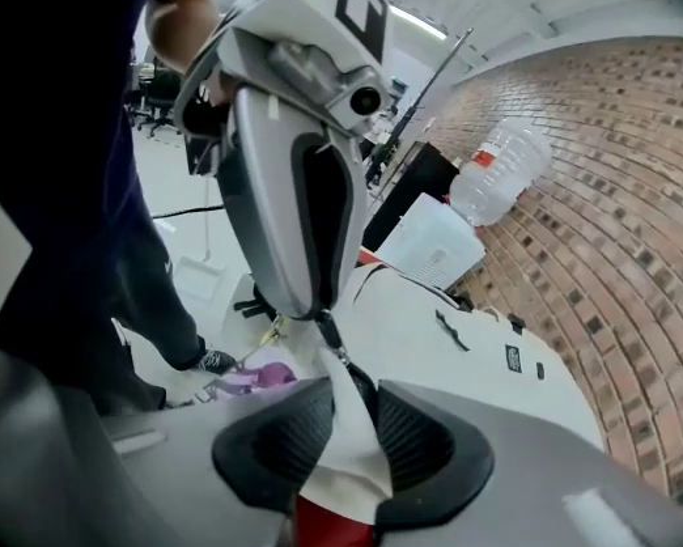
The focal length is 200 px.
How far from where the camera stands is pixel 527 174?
0.48 metres

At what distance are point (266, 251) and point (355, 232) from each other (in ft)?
0.21

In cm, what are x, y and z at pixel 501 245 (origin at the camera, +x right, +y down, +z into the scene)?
(69.3, -13.1, 70.7)

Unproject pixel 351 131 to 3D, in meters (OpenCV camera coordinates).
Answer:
(0.005, -0.093, 0.115)

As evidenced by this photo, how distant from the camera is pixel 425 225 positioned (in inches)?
26.04

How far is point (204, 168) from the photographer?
0.11 meters

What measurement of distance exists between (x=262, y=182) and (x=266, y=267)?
34 mm

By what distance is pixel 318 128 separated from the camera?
9.8 centimetres

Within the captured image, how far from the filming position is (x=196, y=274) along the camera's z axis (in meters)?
0.96

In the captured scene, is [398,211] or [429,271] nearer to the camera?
[429,271]

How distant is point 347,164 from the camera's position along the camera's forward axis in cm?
11.6

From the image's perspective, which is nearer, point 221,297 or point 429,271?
point 429,271

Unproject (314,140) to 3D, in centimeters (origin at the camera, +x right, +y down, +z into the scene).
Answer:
(-1.5, -7.1, 9.5)

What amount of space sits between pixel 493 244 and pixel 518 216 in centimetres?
16.7

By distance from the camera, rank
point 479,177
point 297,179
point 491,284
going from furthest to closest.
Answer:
point 491,284 > point 479,177 > point 297,179

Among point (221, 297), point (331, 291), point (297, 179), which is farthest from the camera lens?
point (221, 297)

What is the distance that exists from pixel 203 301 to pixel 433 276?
111.9 centimetres

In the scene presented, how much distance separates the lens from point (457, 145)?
148.6 centimetres

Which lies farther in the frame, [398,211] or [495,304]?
[398,211]

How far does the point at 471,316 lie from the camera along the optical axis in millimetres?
268

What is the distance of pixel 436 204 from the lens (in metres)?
0.71

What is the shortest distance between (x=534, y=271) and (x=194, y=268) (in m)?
1.55
